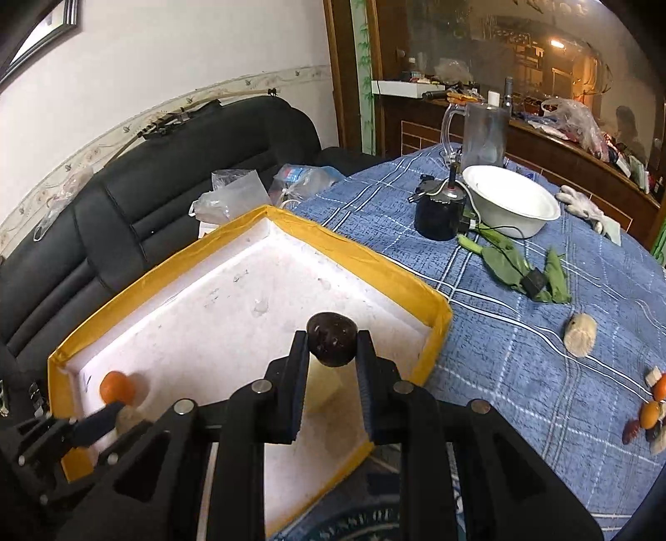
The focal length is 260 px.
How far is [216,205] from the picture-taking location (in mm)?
526

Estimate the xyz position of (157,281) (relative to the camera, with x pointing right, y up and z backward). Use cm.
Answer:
(-17.0, -0.6, -21.3)

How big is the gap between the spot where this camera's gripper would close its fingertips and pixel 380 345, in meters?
0.076

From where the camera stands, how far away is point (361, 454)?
4.26 inches

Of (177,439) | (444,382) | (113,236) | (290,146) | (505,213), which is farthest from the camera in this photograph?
(290,146)

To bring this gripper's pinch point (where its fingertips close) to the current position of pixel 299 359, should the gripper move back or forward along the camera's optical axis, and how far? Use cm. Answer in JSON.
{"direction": "back", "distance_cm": 4.2}

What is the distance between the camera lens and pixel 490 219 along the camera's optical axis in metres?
0.262

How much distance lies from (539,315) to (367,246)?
20.2cm

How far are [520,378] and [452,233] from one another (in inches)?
6.98

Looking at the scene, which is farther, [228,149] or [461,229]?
[228,149]

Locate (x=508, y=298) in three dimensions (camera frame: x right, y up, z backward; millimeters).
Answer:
(177, -23, -209)

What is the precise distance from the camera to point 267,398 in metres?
0.070

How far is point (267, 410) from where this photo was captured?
6.8 cm

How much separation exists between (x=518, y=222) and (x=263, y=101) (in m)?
1.024

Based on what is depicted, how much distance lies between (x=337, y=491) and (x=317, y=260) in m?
0.204

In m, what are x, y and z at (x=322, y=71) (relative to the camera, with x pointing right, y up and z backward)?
(-0.041, 1.151, -1.119)

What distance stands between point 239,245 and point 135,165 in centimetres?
74.1

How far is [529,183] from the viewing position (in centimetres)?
28.4

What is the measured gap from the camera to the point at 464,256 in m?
0.255

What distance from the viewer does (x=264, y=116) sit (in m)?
0.872

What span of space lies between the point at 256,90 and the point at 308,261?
1097 millimetres

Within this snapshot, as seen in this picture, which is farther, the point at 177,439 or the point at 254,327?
the point at 254,327

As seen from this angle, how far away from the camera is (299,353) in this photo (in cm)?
9.1

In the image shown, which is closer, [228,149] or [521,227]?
[521,227]

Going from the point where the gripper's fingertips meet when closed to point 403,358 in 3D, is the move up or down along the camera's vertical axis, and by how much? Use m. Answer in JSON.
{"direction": "down", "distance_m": 0.027}

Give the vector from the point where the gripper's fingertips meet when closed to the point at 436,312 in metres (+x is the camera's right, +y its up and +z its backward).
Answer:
(0.078, 0.009, -0.048)

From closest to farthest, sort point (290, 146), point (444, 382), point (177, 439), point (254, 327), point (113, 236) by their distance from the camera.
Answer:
point (177, 439)
point (444, 382)
point (254, 327)
point (113, 236)
point (290, 146)
